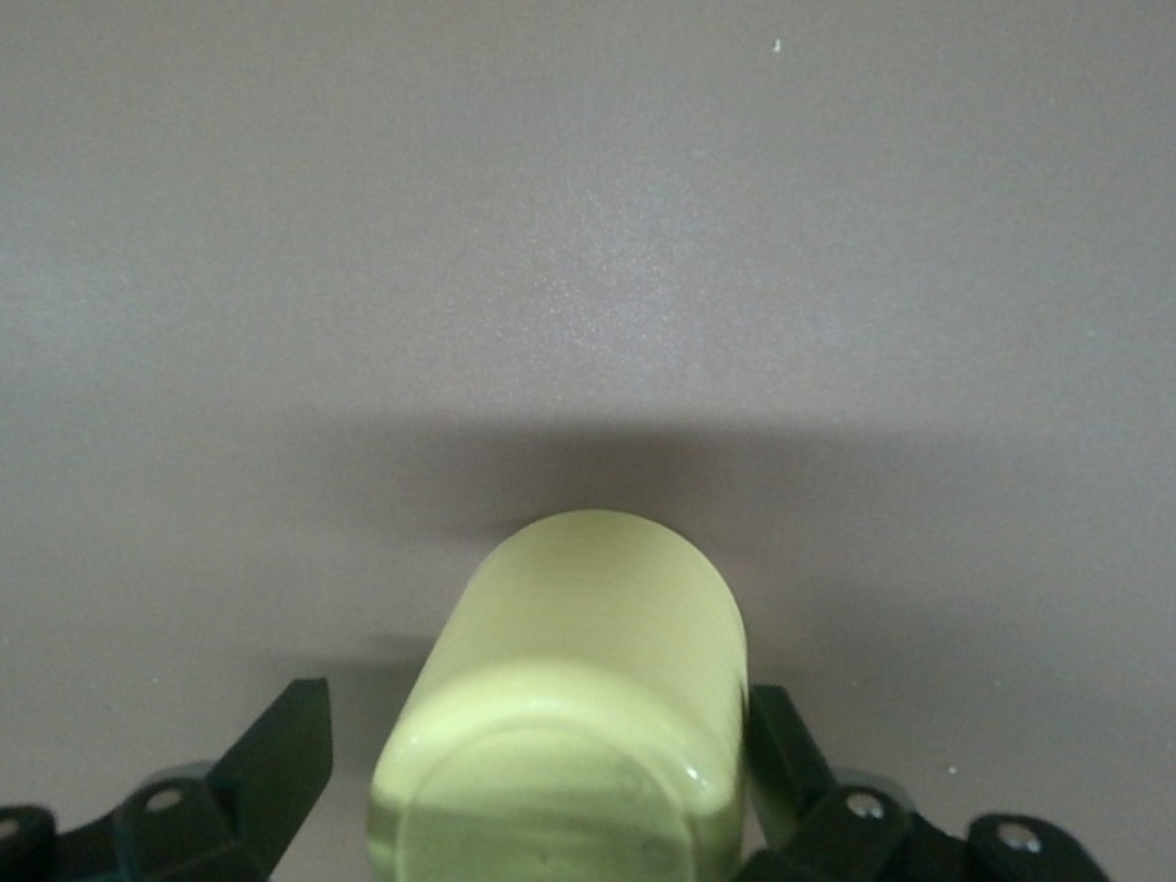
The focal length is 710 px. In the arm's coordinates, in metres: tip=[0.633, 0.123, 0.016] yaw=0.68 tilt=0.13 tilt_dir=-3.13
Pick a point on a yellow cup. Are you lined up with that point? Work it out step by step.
Yellow cup: pixel (565, 743)
Spot straight below the gripper: (545, 702)
Error right in the image ≈ 0.012 m
Error up in the image ≈ 0.017 m (measured in the arm's xy plane; from this camera angle, the point appears below the landing spot)
Image right, in the arm's axes = (cos(yaw), sin(yaw)) = (cos(0.68), sin(0.68)) = (0.778, 0.629)
Image up, in the arm's axes = (-sin(yaw), cos(yaw)) = (-0.629, 0.778)
Move = error right * image right + error up * image up = 0.012 * (0.778, 0.629) + 0.017 * (-0.629, 0.778) = (-0.001, 0.021) m
New position = tip + move = (0.633, 0.123) + (-0.001, 0.021) = (0.632, 0.144) m
Distance to move = sqrt((-0.001)^2 + 0.021^2) = 0.021 m
Lined up (within 0.02 m)? 0.021 >= 0.02, so no
